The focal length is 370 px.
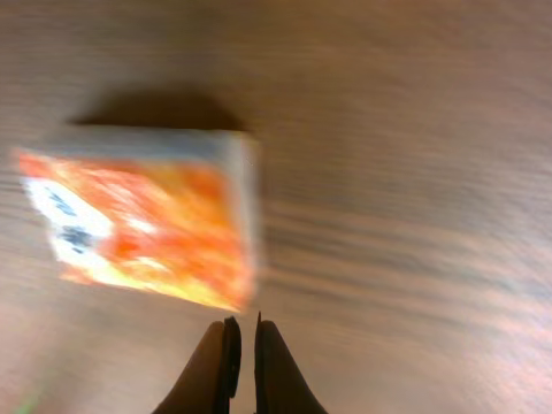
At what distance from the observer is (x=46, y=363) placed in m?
0.222

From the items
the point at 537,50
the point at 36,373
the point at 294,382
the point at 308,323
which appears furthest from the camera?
the point at 36,373

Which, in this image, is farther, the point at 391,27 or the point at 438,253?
the point at 438,253

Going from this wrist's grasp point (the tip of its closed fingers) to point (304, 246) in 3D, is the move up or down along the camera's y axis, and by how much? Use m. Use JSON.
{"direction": "up", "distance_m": 0.021}

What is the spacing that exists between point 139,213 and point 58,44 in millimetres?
66

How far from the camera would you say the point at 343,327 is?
147 mm

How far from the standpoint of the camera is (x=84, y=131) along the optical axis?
0.125m

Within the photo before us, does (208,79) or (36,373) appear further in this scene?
(36,373)

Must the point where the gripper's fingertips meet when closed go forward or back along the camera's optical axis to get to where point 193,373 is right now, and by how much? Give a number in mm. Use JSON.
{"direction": "back", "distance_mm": 28}

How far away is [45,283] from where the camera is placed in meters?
0.181

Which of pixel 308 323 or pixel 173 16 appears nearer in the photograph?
pixel 173 16

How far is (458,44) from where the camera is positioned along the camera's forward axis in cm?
9.4

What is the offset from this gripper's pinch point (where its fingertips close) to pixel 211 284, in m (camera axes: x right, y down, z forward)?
(-0.010, -0.010, 0.021)

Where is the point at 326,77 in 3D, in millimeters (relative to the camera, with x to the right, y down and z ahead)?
(13, -35, 104)

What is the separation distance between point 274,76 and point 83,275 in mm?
95

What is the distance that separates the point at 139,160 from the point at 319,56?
56mm

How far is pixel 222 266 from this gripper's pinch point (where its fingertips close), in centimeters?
2.4

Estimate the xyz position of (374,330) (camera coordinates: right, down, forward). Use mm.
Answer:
(36, 46, 144)

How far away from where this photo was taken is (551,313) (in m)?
0.124

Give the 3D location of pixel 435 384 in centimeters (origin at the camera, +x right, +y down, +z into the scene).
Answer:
(6.1, 6.9, 15.0)

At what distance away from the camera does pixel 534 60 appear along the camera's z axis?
92mm

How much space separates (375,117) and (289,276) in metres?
0.065

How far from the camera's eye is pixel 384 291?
13.4 centimetres

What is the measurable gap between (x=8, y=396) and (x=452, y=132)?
1.108 feet

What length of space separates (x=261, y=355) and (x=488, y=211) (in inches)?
3.08

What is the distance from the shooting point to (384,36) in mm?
96

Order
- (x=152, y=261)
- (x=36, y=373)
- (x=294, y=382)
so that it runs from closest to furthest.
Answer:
(x=294, y=382), (x=152, y=261), (x=36, y=373)
